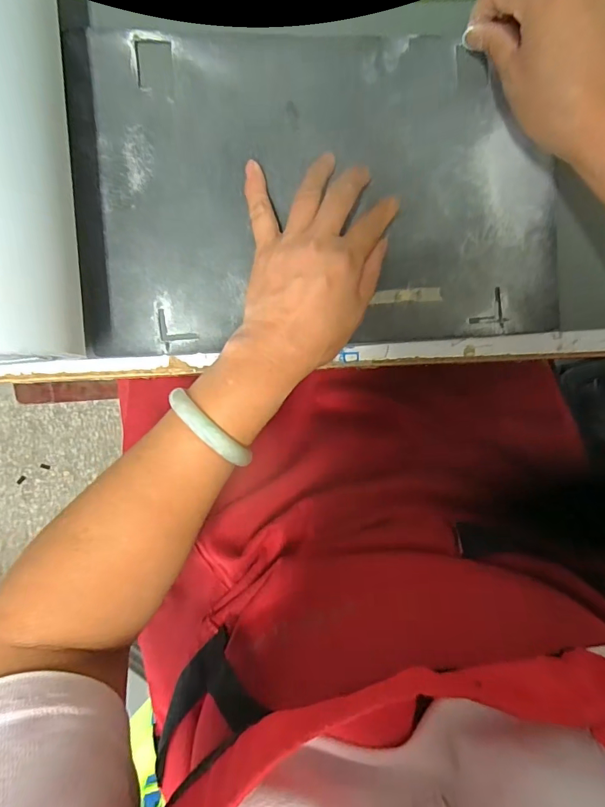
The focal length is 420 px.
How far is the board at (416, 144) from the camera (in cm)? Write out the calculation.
Edges: (75, 191), (555, 191)
Actual size ≈ 35.6 cm
Apparent size = 555 − 75 = 480 px
Depth = focal length × actual size / apparent size = 420 × 35.6 / 480 = 31.1 cm
